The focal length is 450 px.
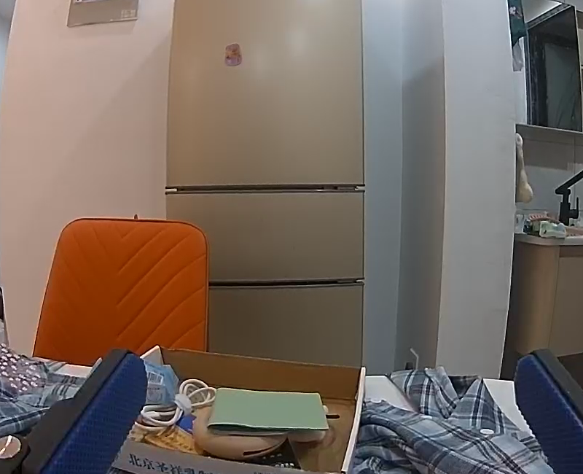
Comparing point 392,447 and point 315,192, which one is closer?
point 392,447

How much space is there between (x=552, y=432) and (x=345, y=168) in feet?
3.523

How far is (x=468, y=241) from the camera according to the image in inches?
48.51

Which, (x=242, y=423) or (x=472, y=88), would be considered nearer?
(x=242, y=423)

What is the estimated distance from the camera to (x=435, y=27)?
4.045ft

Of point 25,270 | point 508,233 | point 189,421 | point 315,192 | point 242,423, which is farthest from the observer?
point 25,270

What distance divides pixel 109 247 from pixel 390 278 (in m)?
1.186

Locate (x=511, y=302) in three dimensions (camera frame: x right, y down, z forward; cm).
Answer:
(74.4, 23.1, 138.1)

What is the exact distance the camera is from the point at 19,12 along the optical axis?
1519 millimetres

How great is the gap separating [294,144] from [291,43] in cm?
27.1

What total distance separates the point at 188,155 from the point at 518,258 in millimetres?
1068

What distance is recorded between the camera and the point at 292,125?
1114mm

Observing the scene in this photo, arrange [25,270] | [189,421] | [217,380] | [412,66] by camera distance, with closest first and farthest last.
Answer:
1. [189,421]
2. [217,380]
3. [412,66]
4. [25,270]

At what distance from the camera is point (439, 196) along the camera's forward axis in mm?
1270

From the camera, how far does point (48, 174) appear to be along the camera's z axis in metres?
1.603

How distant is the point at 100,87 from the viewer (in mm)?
1573

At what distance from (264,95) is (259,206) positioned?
0.931 feet

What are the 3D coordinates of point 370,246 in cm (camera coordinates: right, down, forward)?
(29.8, 3.5, 167.8)

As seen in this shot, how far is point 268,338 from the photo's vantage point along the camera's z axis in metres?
1.167

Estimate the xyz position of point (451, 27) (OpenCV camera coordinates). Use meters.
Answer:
(0.468, -0.626, 1.170)

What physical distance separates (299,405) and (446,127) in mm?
1044

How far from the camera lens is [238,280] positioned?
3.773 feet

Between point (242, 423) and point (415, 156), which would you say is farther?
point (415, 156)
